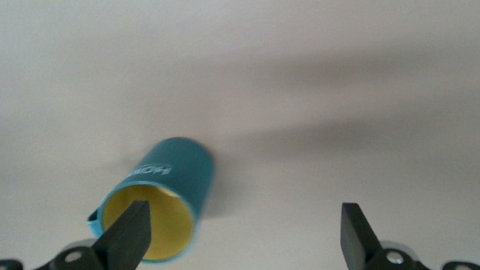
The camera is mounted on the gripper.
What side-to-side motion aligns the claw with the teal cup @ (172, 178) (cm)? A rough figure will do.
Roughly 7 cm left.
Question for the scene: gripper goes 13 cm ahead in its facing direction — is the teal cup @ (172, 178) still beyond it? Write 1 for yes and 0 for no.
0
